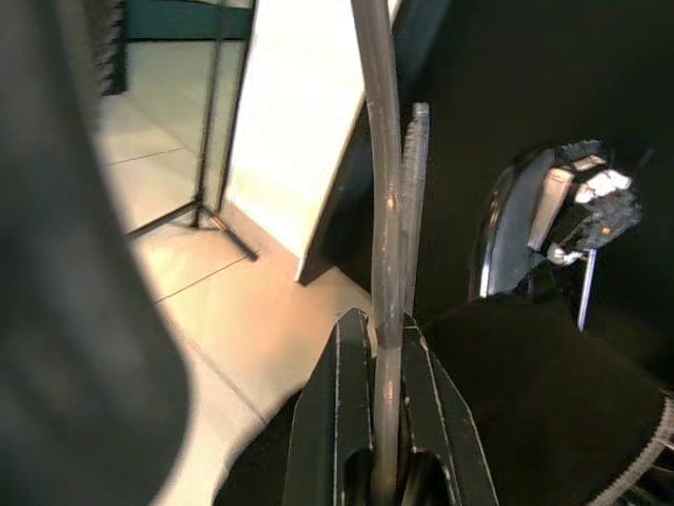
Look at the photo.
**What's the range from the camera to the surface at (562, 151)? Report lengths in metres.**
0.561 m

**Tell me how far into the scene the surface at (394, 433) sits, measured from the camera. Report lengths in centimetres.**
7.1 cm

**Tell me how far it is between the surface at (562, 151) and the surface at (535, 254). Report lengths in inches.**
5.6 in

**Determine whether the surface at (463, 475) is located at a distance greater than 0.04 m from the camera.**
yes

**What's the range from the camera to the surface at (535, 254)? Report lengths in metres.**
0.600 m

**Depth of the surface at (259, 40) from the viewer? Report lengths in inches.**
39.8 in

